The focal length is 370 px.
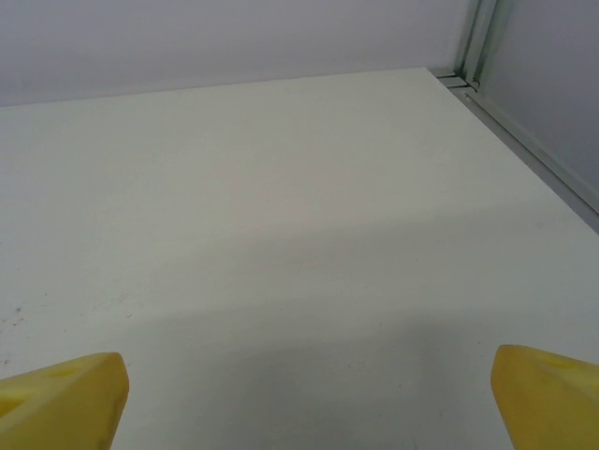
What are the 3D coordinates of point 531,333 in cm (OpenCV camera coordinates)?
(11.5, 5.4, 18.1)

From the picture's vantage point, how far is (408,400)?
6.30 inches

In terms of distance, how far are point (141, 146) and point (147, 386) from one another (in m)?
0.206

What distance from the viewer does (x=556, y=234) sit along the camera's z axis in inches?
8.95

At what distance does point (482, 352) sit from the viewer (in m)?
0.175

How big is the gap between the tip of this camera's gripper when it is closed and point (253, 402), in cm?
8.3

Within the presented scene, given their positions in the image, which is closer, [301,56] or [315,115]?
[315,115]

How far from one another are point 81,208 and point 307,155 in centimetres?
16.8

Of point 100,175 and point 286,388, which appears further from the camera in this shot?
point 100,175

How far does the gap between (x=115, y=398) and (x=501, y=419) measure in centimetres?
15.1

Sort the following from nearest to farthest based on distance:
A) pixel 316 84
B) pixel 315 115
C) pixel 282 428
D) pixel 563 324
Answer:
pixel 282 428 < pixel 563 324 < pixel 315 115 < pixel 316 84

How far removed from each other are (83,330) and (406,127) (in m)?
0.280

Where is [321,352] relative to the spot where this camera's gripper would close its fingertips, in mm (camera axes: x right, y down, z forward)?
(9, 26, 83)

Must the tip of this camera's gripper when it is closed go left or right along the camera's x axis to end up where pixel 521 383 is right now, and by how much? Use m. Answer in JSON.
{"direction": "right", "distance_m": 0.049}

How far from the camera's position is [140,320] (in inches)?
7.49

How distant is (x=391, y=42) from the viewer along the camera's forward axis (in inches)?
15.93

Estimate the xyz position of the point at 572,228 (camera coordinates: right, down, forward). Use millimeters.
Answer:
(173, 2, 231)

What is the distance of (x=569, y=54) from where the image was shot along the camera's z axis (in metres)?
0.309

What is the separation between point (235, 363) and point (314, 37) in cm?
34.6

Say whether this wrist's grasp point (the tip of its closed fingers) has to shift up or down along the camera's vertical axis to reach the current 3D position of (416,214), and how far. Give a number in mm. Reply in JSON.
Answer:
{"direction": "up", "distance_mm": 43}

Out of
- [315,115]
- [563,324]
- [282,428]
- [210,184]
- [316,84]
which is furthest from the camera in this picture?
[316,84]

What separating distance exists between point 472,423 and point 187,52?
0.400m

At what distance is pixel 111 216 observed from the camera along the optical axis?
0.246 m

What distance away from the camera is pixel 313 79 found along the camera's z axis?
389 millimetres

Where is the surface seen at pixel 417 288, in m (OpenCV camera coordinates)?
(0.064, 0.035, 0.202)

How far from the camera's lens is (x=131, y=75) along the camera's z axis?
0.389 m

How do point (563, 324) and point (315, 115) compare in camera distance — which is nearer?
point (563, 324)
